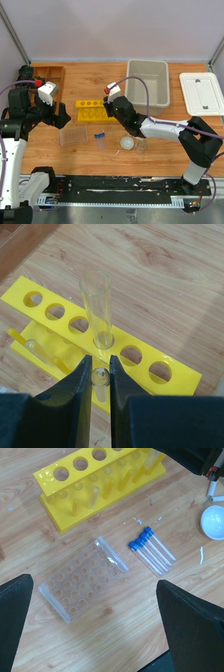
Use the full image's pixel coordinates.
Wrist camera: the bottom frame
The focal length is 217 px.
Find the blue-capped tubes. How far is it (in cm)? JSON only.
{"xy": [151, 549], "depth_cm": 39.8}
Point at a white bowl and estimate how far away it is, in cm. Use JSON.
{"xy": [216, 522], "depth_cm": 40.6}
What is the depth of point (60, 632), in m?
0.365
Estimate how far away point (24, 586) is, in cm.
13.5
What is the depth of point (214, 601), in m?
0.404
